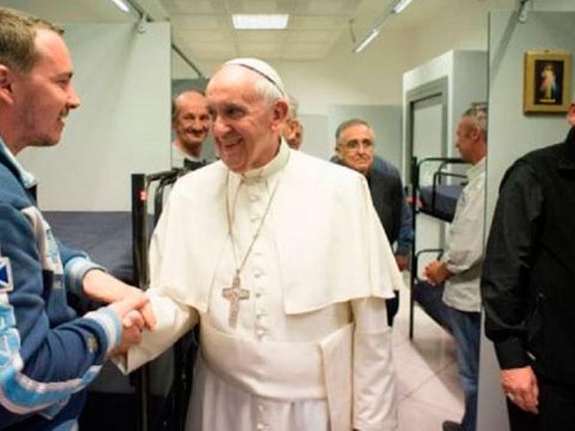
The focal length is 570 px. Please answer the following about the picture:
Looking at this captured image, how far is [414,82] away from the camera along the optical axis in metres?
6.67

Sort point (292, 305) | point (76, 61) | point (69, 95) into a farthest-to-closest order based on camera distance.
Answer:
point (76, 61) > point (292, 305) > point (69, 95)

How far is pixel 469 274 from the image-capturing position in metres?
2.92

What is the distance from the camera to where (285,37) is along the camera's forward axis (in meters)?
7.37

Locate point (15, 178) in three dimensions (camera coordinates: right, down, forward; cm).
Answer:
(-45, -6, 93)

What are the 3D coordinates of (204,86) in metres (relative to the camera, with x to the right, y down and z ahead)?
(-0.68, -1.05, 4.64)

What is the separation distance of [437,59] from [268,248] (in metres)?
4.84

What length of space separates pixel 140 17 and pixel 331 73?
5899mm

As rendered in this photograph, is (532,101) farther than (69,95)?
Yes

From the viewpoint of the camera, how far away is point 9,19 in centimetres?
96

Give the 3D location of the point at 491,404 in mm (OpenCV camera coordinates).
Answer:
(905, 840, 2584)

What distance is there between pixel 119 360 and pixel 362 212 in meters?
0.74

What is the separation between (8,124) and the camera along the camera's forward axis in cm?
99

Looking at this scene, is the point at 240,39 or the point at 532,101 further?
the point at 240,39

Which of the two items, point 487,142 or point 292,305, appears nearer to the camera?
point 292,305

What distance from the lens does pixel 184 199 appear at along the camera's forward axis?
161 cm

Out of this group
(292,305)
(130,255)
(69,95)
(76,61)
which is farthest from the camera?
(76,61)

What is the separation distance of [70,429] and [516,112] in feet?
7.28

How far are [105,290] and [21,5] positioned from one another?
534 centimetres

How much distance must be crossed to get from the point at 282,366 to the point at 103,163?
2266mm

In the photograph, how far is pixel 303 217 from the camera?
1528 mm

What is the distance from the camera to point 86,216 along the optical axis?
126 inches

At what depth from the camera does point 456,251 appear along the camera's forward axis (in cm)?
292
